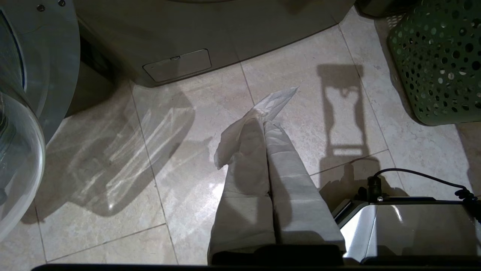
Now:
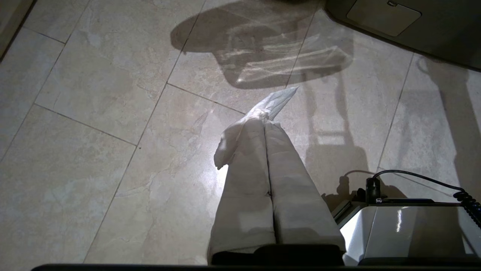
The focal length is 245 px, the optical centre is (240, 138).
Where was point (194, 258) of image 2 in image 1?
out of view
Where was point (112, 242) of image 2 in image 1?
out of view
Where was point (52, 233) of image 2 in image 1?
out of view
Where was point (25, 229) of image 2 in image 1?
out of view
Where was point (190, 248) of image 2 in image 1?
out of view
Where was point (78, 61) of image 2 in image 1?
out of view
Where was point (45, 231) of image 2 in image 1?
out of view
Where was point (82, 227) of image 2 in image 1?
out of view
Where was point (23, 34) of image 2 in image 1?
out of view
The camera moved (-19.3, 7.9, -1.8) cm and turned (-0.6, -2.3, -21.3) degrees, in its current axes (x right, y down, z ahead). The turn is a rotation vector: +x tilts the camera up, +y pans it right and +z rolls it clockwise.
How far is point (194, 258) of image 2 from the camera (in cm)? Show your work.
Match in image 1: out of view, so can't triangulate
Estimated depth: about 62.5 cm
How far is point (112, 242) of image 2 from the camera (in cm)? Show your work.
Match in image 1: out of view, so can't triangulate
Estimated depth: about 62.2 cm
